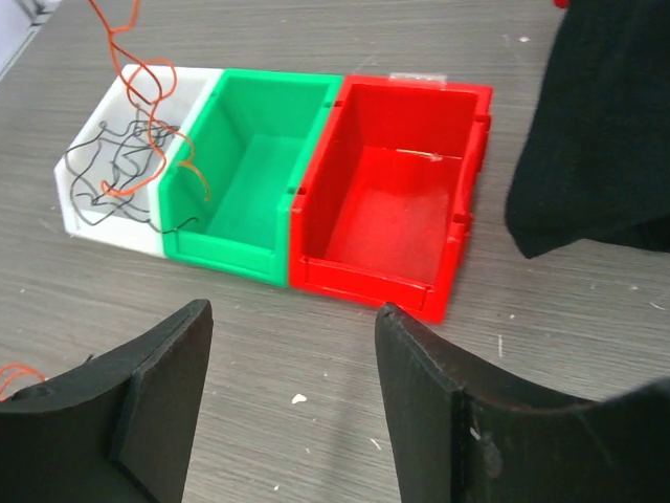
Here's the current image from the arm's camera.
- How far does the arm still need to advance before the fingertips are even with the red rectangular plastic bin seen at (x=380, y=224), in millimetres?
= 195
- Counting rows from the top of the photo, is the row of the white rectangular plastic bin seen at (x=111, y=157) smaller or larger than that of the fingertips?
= smaller
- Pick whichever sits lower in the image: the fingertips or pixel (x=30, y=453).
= pixel (x=30, y=453)
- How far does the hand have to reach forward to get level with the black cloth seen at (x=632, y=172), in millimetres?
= 29
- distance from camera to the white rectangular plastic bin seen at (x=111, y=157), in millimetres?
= 452
